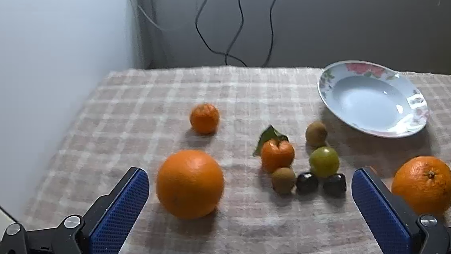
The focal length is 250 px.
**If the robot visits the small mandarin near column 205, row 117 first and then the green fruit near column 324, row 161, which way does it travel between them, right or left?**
right

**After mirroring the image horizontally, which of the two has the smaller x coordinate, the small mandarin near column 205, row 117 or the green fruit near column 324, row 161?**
the green fruit

